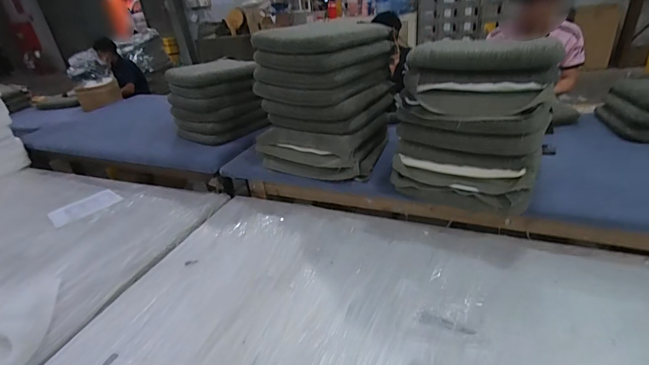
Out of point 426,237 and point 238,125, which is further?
point 238,125

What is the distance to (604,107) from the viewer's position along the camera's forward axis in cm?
165.4

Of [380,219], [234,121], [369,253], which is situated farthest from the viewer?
[234,121]

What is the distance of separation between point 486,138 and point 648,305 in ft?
2.072

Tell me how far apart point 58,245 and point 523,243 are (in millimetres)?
1834

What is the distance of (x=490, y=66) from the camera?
1049 mm

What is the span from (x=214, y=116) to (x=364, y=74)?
2.824ft

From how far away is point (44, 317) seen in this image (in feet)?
3.690

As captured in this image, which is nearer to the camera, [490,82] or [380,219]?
[490,82]

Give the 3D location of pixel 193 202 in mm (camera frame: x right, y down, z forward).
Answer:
(-607, 93, 1674)

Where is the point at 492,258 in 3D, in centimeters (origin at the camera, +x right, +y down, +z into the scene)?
(53.4, 24.3, 114.7)

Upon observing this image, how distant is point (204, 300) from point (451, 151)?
91.7cm

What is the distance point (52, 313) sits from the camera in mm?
1135

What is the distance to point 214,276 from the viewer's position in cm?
122.1

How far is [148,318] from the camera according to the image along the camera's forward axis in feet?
3.621

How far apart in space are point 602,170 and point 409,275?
2.727 feet

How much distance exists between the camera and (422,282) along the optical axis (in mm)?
1099

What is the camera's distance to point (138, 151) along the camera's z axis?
191.9 centimetres

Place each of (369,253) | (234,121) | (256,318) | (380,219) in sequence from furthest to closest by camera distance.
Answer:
(234,121), (380,219), (369,253), (256,318)

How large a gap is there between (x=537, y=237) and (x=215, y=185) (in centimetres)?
138.0

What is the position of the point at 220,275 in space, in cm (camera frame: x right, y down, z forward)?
(-35.4, 31.7, 122.3)

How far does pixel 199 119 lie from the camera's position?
1.914 meters

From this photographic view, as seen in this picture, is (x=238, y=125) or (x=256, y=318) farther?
(x=238, y=125)
